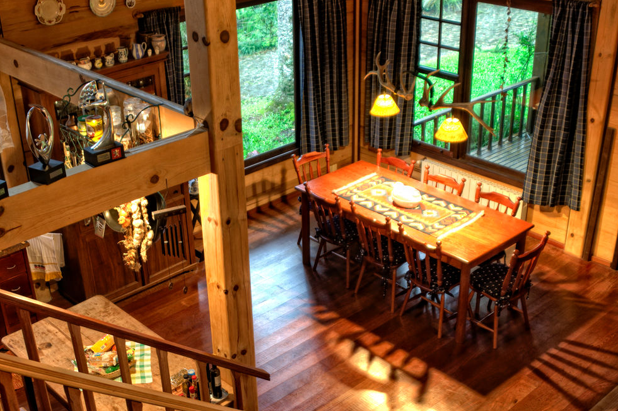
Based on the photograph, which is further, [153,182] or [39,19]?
[39,19]

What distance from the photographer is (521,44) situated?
7333 millimetres

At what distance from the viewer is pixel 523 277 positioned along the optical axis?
6.06m

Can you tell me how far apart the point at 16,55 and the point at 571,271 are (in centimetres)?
493

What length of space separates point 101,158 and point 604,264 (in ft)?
17.5

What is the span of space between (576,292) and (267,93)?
355 cm

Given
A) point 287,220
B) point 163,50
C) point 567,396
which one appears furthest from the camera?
point 287,220

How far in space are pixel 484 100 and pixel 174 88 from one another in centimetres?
298

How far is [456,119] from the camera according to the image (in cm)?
582

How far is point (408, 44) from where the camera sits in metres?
7.85

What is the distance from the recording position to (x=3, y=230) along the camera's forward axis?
114 inches

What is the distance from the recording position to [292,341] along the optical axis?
606cm

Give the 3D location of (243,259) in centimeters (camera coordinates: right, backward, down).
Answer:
(-33, -387, 27)

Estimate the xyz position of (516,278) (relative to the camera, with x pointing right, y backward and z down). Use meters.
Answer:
(1.58, -6.04, 0.56)

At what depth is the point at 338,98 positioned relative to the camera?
27.4 feet

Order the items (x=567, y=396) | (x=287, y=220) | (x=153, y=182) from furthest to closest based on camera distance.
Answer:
(x=287, y=220) → (x=567, y=396) → (x=153, y=182)

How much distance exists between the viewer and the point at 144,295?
6655mm

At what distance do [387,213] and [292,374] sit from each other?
5.44 feet

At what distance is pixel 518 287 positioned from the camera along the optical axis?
609 cm

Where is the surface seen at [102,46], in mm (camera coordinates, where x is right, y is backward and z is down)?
(-1627, -6128, -1249)

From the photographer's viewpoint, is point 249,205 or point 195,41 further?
point 249,205

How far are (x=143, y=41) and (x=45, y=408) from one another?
159 inches

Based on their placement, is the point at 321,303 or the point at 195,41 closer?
the point at 195,41
